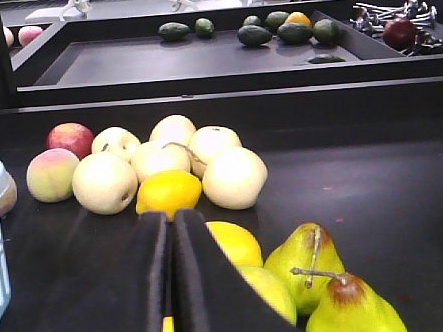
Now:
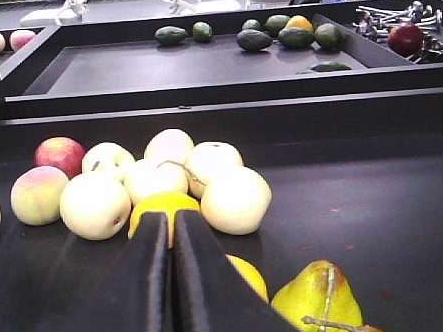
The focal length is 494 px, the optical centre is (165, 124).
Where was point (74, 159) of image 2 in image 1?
[84, 142]
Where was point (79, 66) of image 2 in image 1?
[86, 59]
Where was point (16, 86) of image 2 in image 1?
[27, 78]
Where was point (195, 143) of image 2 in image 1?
[197, 127]
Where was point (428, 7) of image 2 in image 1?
[423, 4]
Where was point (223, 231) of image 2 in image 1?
[223, 206]
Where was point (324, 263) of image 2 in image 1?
[312, 225]
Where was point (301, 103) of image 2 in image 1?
[297, 92]
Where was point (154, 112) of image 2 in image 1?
[158, 100]
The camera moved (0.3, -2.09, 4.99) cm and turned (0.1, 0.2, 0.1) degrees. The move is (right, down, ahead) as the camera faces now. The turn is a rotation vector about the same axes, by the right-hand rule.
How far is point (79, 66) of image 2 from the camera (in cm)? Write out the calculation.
In image 1: (86, 59)
Lens distortion: small
Without the rotation = (86, 59) rotated by (-0.1, -0.2, -0.1) degrees = (84, 60)
Shift in y = 60 − 66 = -6 px, too small to triangulate
Estimated depth ≈ 136.7 cm
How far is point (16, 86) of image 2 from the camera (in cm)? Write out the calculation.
In image 1: (27, 78)
Lens distortion: small
Without the rotation = (27, 78) rotated by (-0.1, -0.2, -0.1) degrees = (25, 79)
Shift in x = 25 − 16 = 9 px, too small to triangulate
Estimated depth ≈ 112.5 cm
